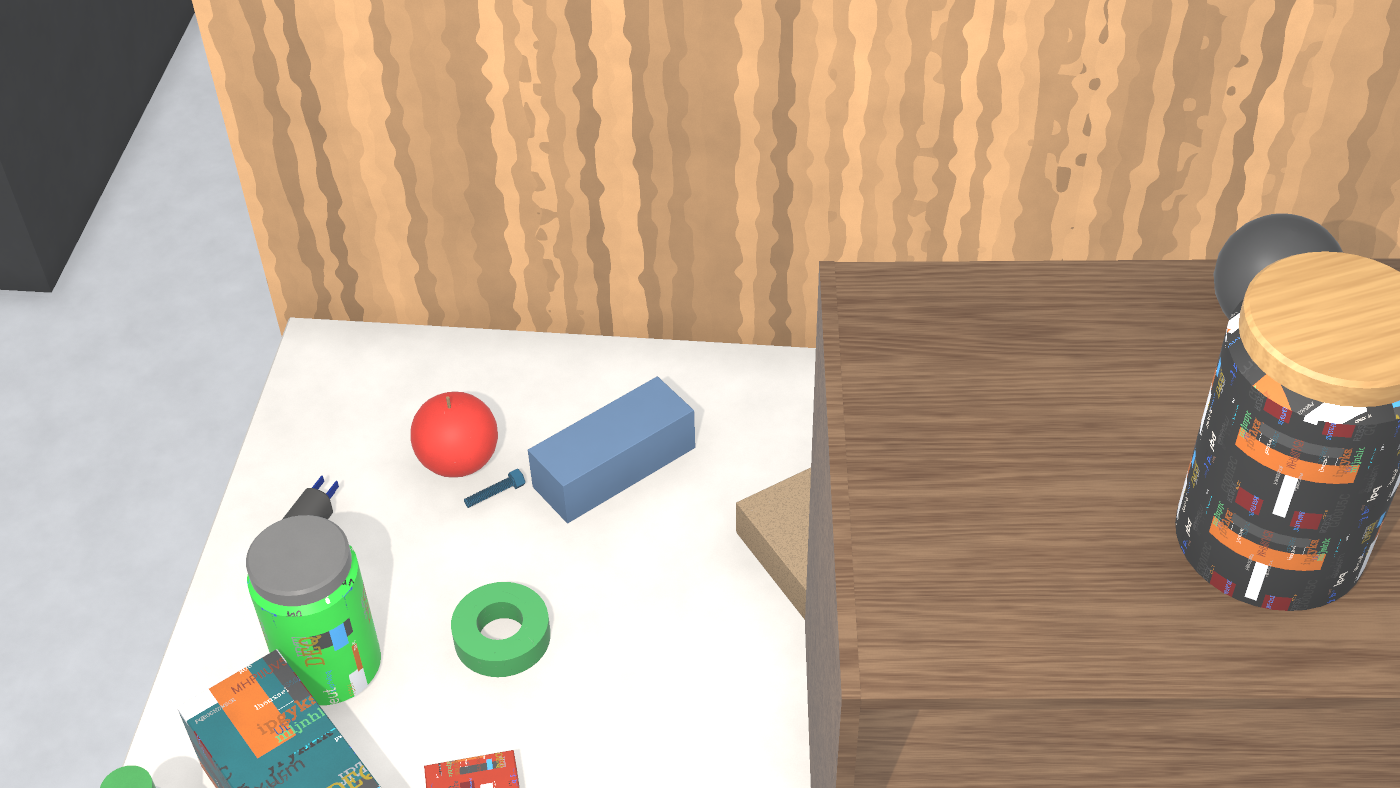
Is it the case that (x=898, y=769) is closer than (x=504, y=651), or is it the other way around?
(x=898, y=769)

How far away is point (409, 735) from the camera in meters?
1.186

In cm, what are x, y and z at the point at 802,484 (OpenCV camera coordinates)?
(7.4, 6.5, 128.3)

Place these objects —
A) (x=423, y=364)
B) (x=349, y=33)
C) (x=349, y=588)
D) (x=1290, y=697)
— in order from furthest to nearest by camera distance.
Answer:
(x=423, y=364) → (x=349, y=33) → (x=349, y=588) → (x=1290, y=697)

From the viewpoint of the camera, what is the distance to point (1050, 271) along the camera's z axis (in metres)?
0.985

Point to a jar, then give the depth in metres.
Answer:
(1298, 434), 0.737 metres

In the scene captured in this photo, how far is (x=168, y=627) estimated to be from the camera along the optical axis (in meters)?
2.043

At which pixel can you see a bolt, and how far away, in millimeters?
(498, 487), 1321 millimeters

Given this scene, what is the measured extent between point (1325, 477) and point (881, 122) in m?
0.573

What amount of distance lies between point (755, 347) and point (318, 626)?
45.2 centimetres

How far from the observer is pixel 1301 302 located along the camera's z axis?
0.746 metres

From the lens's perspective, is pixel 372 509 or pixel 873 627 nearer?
pixel 873 627

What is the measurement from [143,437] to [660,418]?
3.760ft

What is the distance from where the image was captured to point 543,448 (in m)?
1.302

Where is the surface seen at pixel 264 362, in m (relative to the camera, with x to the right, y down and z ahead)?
(-0.571, -0.041, 2.335)

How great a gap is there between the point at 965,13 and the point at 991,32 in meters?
0.023

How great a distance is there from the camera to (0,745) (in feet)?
6.360

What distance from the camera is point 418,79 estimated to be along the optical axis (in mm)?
1272

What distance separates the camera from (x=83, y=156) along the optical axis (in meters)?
2.502
